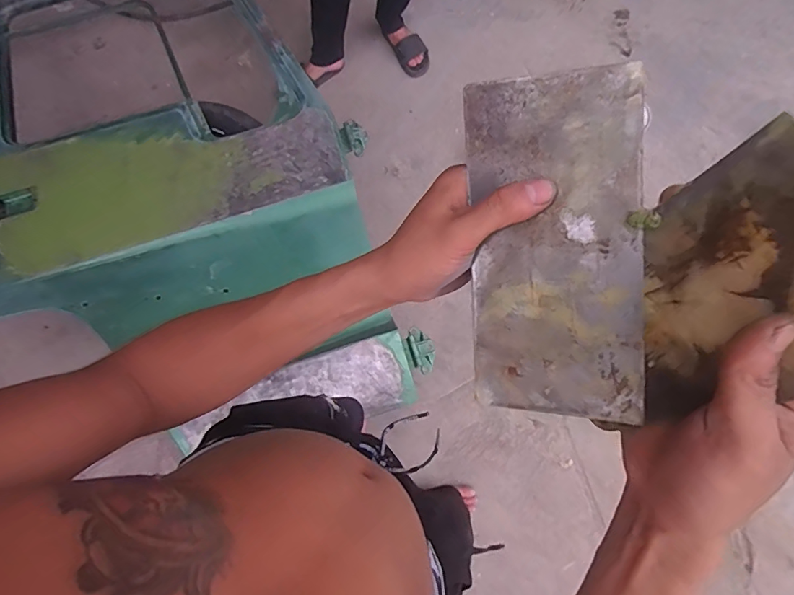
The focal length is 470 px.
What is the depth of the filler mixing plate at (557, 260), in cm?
27.5
